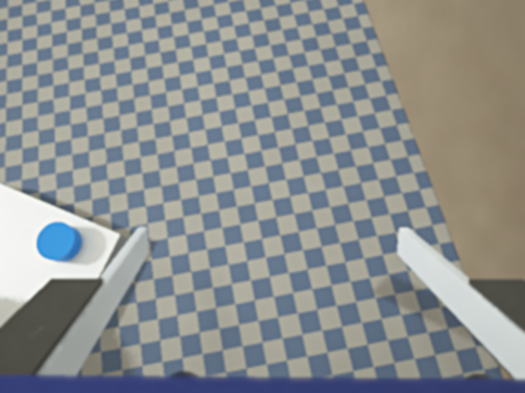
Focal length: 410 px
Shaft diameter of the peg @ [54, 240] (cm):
1.9
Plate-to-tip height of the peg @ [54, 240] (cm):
0.9
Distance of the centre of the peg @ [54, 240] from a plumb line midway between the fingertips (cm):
10.1
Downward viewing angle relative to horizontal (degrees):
74
